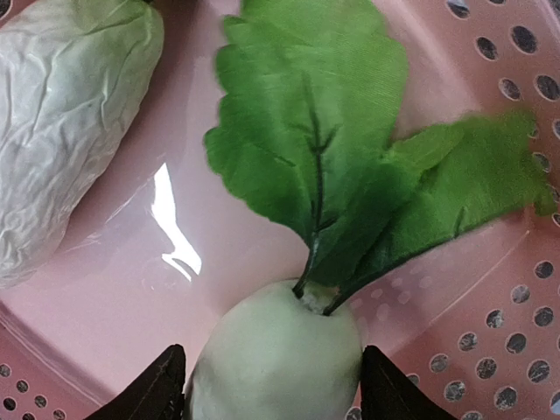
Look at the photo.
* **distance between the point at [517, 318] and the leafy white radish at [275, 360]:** 9.5 centimetres
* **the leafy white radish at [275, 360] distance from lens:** 7.4 centimetres
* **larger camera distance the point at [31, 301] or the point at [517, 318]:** the point at [31, 301]
